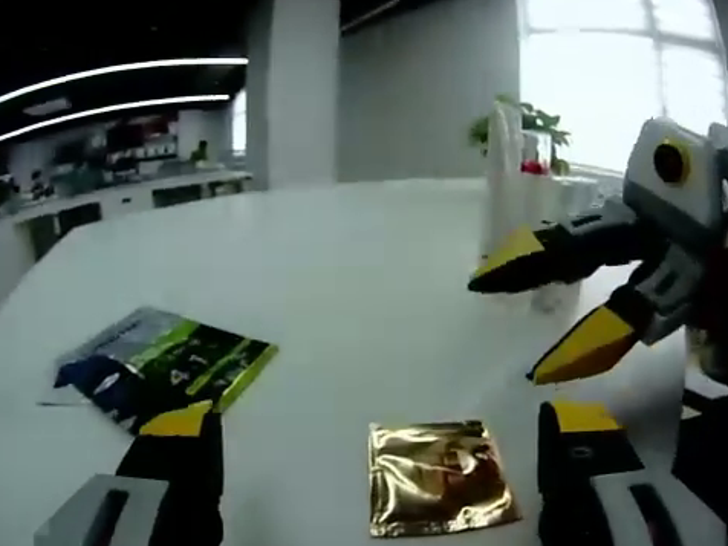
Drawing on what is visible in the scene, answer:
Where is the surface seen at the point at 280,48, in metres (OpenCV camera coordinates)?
(-0.780, -2.029, 2.369)

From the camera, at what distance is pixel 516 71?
6.564ft

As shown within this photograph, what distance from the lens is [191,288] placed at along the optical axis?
308 millimetres

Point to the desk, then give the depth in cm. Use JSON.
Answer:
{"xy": [329, 273], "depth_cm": 35.2}

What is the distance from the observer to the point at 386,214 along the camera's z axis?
2.153ft

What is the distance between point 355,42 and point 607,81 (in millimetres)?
3013

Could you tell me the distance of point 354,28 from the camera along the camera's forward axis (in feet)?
10.712

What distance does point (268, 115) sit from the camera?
2557 mm

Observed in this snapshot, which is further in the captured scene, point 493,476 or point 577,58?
point 577,58

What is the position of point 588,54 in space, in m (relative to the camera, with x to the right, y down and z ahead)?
(1.614, -1.570, 1.521)

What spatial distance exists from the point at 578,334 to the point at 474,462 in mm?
75

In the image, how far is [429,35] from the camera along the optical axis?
2.513 meters

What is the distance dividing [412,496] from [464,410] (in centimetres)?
6.3

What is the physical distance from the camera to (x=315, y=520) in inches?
4.00

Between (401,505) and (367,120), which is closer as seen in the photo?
(401,505)

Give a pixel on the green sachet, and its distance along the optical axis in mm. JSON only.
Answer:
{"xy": [165, 360], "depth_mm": 192}

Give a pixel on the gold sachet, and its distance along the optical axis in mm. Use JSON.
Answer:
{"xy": [439, 477], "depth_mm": 121}

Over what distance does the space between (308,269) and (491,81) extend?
2.662 metres

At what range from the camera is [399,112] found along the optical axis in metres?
3.082

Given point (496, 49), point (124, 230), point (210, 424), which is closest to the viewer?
point (210, 424)
